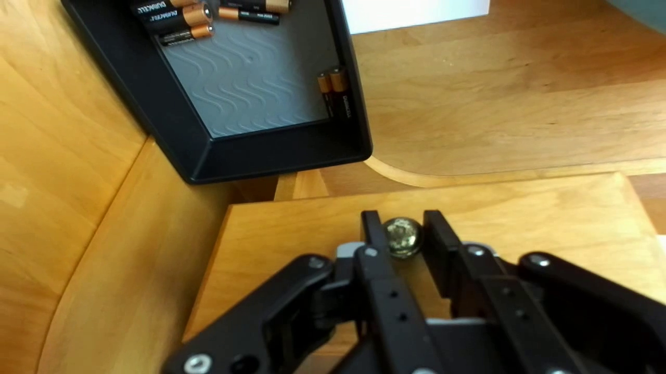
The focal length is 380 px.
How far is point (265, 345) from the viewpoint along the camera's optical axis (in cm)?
9.0

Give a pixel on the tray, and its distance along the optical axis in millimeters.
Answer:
(154, 91), 301 millimeters

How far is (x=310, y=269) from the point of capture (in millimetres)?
116

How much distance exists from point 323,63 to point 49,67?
18.2 centimetres

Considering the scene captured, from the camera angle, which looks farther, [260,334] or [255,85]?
[255,85]

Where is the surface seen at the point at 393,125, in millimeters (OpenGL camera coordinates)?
(55, 62, -368)

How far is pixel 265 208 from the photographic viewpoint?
21.5cm

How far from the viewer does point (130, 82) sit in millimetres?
281

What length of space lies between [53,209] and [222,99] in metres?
0.153

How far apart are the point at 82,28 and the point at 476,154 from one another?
0.345 m

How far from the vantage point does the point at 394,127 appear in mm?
370

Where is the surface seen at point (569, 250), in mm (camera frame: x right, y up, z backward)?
(102, -27, -167)

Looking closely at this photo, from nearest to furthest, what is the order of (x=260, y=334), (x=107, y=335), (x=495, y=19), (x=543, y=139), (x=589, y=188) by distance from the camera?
1. (x=260, y=334)
2. (x=589, y=188)
3. (x=107, y=335)
4. (x=495, y=19)
5. (x=543, y=139)

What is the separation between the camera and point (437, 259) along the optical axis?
5.73 inches

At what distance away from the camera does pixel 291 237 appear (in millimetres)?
200

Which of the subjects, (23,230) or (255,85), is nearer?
(23,230)

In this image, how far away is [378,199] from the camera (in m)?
0.202

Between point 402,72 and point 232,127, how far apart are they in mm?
161
